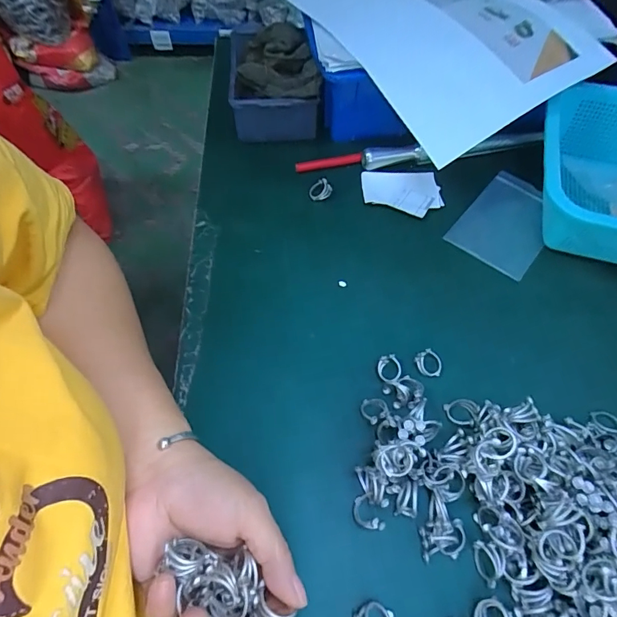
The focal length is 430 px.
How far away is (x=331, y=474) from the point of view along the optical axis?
0.306 m

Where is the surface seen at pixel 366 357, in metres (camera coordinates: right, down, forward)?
(0.048, 0.041, 0.353)

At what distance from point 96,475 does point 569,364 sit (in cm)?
34.4

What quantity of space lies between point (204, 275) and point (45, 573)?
27.0 centimetres

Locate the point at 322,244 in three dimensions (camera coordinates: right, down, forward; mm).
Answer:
(14, -62, 415)

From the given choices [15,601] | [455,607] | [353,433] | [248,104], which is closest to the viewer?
[15,601]

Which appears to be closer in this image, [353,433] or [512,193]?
[353,433]

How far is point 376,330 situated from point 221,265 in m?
0.161

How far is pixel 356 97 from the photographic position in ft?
1.535

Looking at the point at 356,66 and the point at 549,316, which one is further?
the point at 356,66

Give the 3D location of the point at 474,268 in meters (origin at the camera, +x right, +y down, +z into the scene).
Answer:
(0.155, -0.038, 0.399)

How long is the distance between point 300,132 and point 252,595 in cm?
45.5

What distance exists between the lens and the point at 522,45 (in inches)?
15.69

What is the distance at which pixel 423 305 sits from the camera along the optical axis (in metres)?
0.375

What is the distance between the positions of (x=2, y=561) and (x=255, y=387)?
0.666 feet

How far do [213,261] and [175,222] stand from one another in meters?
1.245

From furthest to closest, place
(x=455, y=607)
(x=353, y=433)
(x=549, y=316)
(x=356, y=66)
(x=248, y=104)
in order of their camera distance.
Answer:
(x=248, y=104) → (x=356, y=66) → (x=549, y=316) → (x=353, y=433) → (x=455, y=607)

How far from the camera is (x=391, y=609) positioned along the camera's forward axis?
263mm

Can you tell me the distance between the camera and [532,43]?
15.70 inches

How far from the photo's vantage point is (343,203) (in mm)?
443

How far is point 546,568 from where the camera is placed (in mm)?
254

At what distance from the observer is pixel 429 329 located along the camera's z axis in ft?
1.196

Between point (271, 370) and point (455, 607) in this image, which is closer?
point (455, 607)
